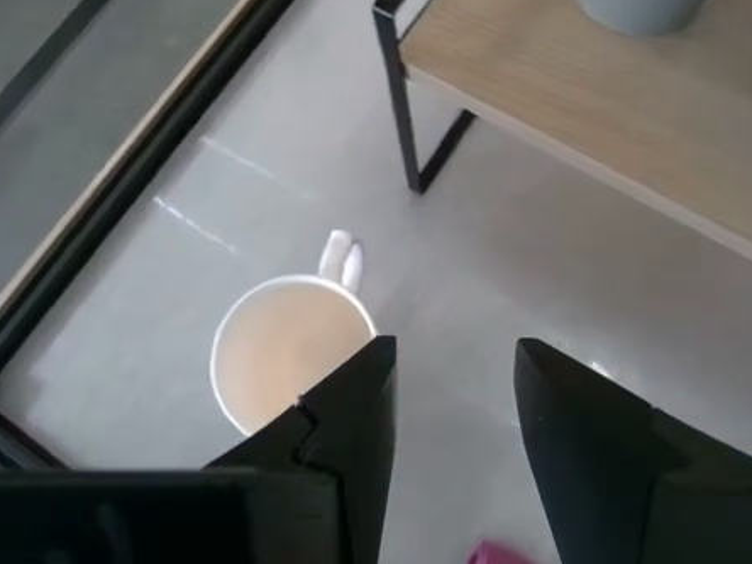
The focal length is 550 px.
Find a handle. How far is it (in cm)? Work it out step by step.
Location: (344, 256)
Opposite edges: (322, 253), (362, 266)
Span in the image = √((362 − 322)² + (266 − 253)²) = 42 px
Physical span ≈ 2.4 cm
Distance = focal length × physical span / span in the image = 550 × 2.4 / 42 = 31.4 cm
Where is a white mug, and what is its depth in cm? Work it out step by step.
Location: (295, 327)
Opposite edges: (215, 394), (361, 273)
Span in the image = √((361 − 215)² + (394 − 273)²) = 190 px
Physical span ≈ 10.0 cm
Distance = focal length × physical span / span in the image = 550 × 10.0 / 190 = 28.9 cm
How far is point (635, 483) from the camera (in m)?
0.06
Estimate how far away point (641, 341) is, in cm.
35.2
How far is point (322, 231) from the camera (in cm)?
39.0
